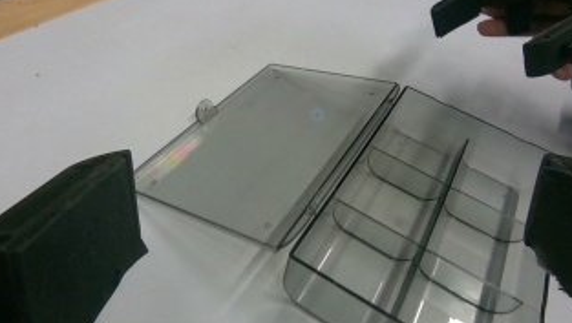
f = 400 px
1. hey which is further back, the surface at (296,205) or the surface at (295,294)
The surface at (296,205).
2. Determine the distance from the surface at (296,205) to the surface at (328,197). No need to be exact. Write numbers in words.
Five centimetres.
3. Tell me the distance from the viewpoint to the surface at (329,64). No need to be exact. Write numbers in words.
Thirty-nine centimetres.
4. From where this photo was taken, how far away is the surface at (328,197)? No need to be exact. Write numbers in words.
Twenty-two centimetres.
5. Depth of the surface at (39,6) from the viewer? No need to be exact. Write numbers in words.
Forty-two centimetres.
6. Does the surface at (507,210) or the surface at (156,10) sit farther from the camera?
The surface at (156,10).
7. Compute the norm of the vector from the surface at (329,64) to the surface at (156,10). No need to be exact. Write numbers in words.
Nineteen centimetres.
